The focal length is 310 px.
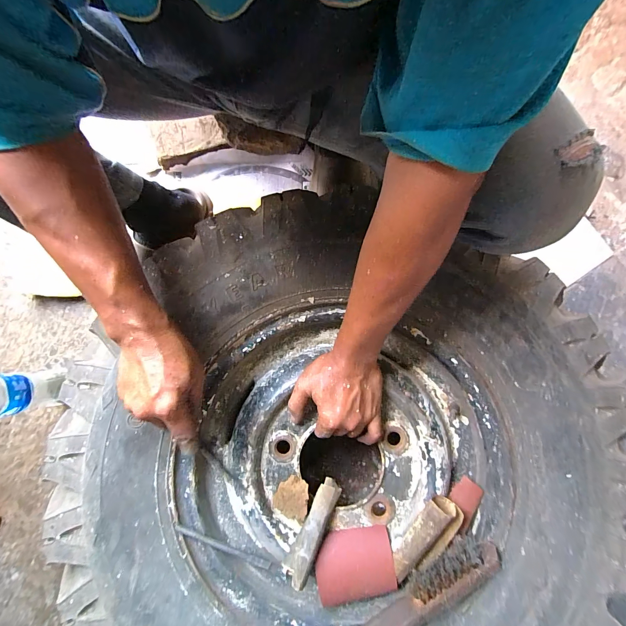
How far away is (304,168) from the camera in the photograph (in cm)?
63.0

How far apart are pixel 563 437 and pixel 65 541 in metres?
0.622

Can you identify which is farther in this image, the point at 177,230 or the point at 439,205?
the point at 177,230

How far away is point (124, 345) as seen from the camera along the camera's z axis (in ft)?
1.042

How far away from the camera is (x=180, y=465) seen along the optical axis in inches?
16.15

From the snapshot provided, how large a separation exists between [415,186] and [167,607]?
524 millimetres

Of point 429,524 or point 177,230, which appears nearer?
point 429,524

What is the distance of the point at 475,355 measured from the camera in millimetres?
409

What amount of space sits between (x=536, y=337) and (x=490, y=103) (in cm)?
31.4

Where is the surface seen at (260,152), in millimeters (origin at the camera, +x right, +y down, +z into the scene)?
(-94, -286, 553)

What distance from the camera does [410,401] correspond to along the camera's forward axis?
16.62 inches

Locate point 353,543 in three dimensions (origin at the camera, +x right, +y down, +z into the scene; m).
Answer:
(0.054, 0.310, 0.416)

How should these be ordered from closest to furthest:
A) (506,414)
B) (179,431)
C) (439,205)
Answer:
(439,205)
(179,431)
(506,414)

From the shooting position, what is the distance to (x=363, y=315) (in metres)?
0.336

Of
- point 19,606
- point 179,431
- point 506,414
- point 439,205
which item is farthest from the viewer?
point 19,606

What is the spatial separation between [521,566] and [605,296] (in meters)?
0.511

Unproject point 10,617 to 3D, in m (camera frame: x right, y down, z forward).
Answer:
(-0.521, 0.524, 0.533)

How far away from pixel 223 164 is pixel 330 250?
0.372 meters

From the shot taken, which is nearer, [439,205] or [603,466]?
[439,205]

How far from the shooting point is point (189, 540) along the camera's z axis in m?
0.396

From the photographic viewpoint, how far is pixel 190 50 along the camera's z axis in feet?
0.891

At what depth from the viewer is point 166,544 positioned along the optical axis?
1.256 feet

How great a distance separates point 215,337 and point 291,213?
19.9cm
